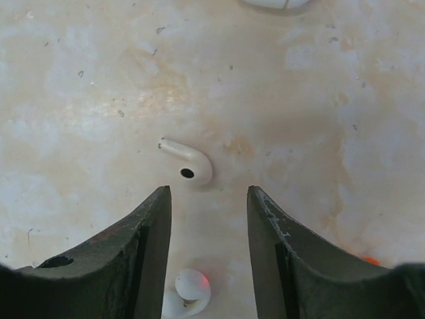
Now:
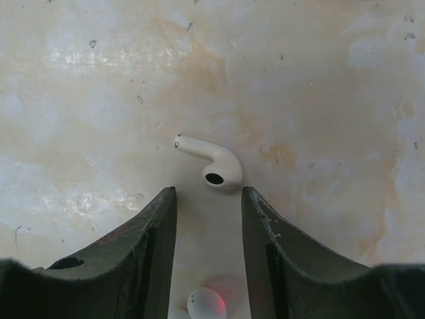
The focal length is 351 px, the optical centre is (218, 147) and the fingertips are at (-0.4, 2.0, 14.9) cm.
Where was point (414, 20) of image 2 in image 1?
[335, 26]
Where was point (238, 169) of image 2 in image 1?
[206, 163]
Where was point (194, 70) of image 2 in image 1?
[162, 85]
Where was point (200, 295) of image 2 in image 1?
[185, 275]
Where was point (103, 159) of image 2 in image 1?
[95, 165]
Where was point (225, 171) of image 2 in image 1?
[196, 165]
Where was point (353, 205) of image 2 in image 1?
[309, 184]
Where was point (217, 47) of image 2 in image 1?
[178, 65]
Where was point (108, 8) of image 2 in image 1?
[91, 45]
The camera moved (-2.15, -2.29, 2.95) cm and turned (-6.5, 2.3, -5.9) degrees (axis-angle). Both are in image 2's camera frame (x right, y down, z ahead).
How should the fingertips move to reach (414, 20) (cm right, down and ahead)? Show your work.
Match in image 1: (335, 26)
Lens distortion: small
Without the rotation = (335, 26) rotated by (6.5, -2.3, 5.9) degrees = (339, -6)
Shift in x = 339 - 414 = -75 px
Pixels from centre = 339 - 218 = 121 px
Depth = (focal length * move right - pixels from centre * move ahead) / shift = (351 * (-2.15) - 121 * 2.95) / (-75) = (-754.65 - 356.95) / (-75) = -1111.6 / (-75) = 14.8 cm
Right of the camera = (x - centre x) * depth / focal length = (414 - 218) * 14.8 / 351 = 8.3 cm
Down from the camera = (y - centre y) * depth / focal length = (20 - 147) * 14.8 / 351 = -5.4 cm
From the fingertips = (right, down, depth) - fingertips = (8.3, -5.4, 14.8) - (-0.4, 2.0, 14.9) = (8.7, -7.4, -0.1) cm
Would the fingertips close on that exact spot? no
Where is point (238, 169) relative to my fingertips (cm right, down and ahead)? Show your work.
Match in image 1: (206, 163)
Lens distortion: small
Without the rotation = (206, 163) rotated by (6.5, -2.3, 5.9) degrees = (192, 121)
Shift in y = 121 - 169 = -48 px
Pixels from centre = 121 - 147 = -26 px
Depth = (focal length * move down - pixels from centre * move ahead) / shift = (351 * (-2.29) - (-26) * 2.95) / (-48) = (-803.79 - (-76.7)) / (-48) = -727.09 / (-48) = 15.1 cm
Right of the camera = (x - centre x) * depth / focal length = (238 - 218) * 15.1 / 351 = 0.9 cm
Down from the camera = (y - centre y) * depth / focal length = (169 - 147) * 15.1 / 351 = 0.9 cm
From the fingertips = (right, down, depth) - fingertips = (0.9, 0.9, 15.1) - (-0.4, 2.0, 14.9) = (1.3, -1.1, 0.2) cm
Would the fingertips close on that exact spot? maybe
